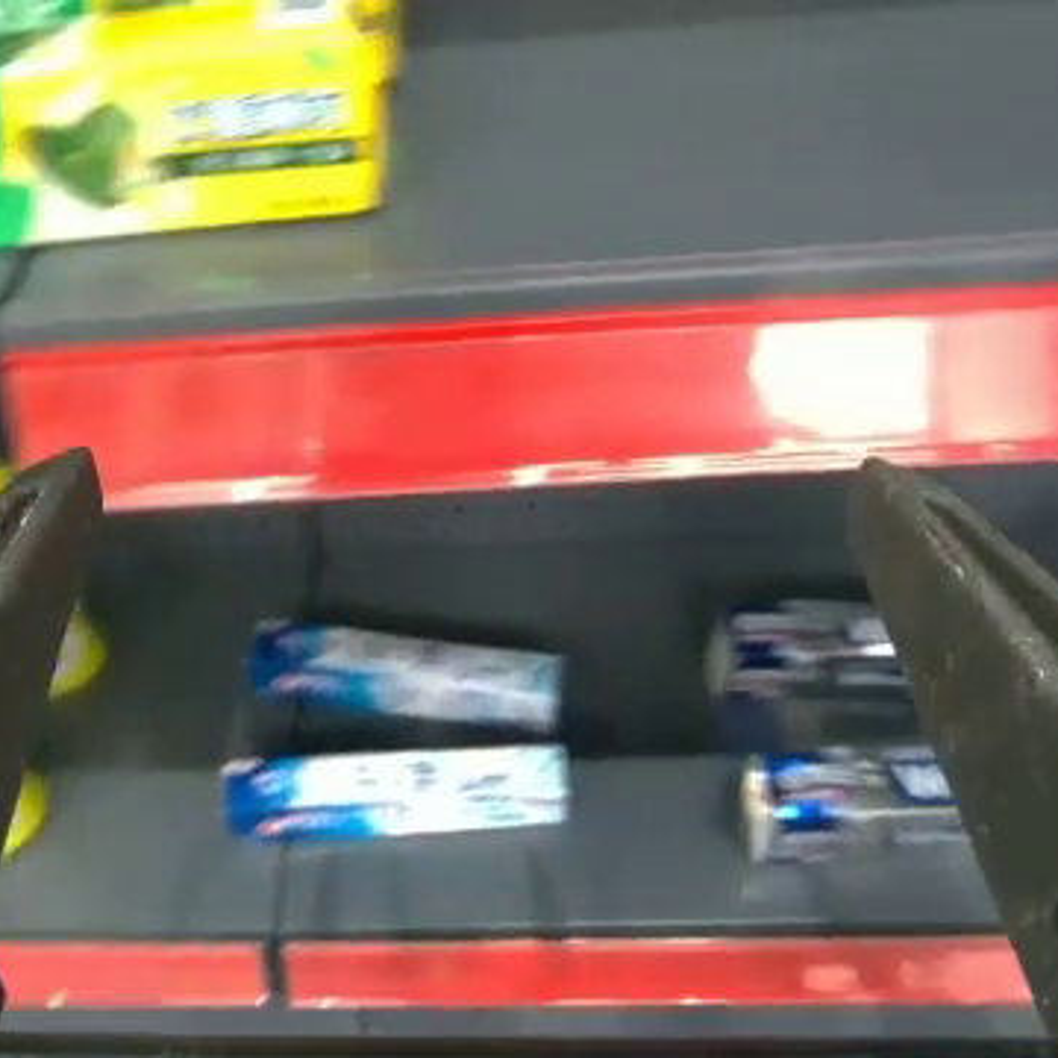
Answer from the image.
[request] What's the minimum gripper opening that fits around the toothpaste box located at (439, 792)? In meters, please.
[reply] 0.05m
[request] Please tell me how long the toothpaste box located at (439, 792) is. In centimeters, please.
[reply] 21cm
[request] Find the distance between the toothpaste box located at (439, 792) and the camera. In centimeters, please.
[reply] 59cm
